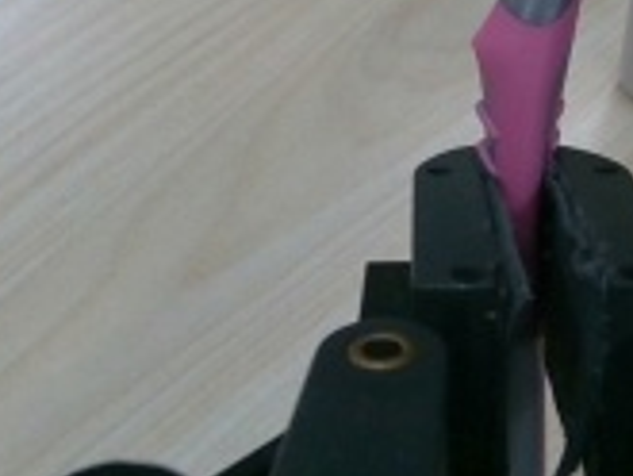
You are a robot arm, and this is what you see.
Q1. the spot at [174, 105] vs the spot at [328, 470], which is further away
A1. spot at [174, 105]

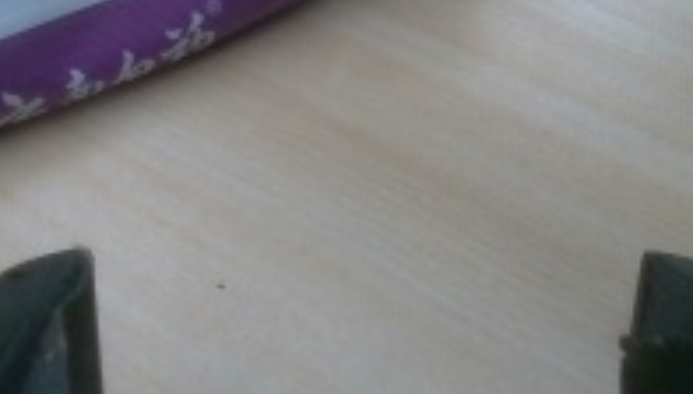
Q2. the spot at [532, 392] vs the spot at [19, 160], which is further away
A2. spot at [19, 160]

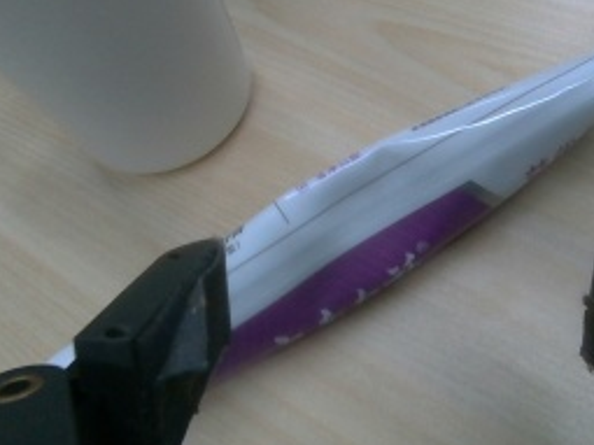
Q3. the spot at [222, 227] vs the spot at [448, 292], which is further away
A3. spot at [222, 227]

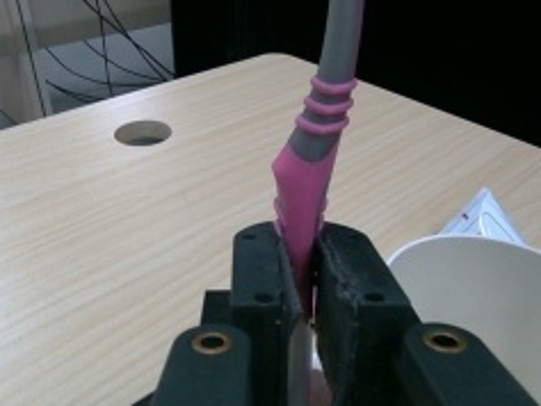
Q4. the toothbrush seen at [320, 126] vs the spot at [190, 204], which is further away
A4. spot at [190, 204]

